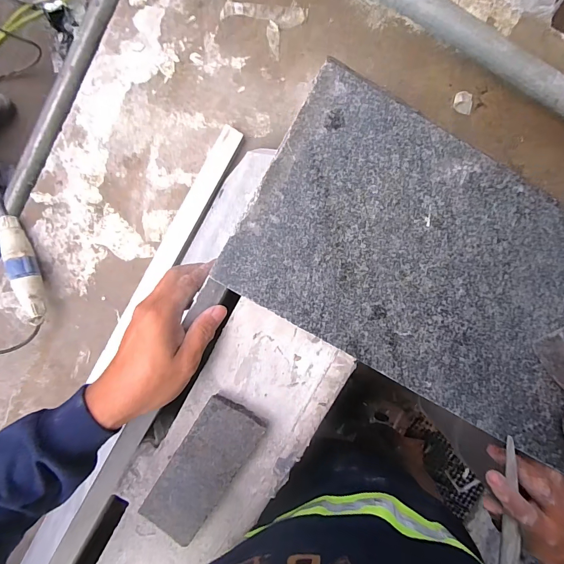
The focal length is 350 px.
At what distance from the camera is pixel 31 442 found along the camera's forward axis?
0.888 feet

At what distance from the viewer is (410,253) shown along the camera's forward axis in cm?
29.9

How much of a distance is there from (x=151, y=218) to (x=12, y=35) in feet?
4.27

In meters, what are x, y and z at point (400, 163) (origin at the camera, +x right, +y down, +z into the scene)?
(0.098, -0.099, 0.288)

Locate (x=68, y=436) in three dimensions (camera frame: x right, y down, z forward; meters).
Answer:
(-0.167, 0.121, 0.273)

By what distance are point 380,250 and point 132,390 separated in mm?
236

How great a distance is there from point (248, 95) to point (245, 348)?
541 mm

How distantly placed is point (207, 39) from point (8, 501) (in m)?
0.74

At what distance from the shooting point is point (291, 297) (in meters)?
0.30

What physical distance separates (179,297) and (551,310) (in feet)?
1.07

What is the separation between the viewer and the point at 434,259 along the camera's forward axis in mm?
300

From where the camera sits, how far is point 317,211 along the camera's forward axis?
0.29 meters

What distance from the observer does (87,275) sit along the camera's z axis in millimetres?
709

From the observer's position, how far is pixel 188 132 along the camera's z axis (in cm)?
67.5

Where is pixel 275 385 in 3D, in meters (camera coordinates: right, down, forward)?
(-0.006, 0.101, 0.342)

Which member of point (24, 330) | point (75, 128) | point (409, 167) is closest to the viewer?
point (409, 167)

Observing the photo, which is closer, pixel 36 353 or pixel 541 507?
pixel 541 507

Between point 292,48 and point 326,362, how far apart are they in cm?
61.0

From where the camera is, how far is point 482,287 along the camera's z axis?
0.30m

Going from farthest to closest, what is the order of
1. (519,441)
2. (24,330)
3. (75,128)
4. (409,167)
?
(24,330) > (75,128) > (519,441) > (409,167)

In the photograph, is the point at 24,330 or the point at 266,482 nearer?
the point at 266,482

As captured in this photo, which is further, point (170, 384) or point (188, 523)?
point (188, 523)

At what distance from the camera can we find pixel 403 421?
143.3 centimetres
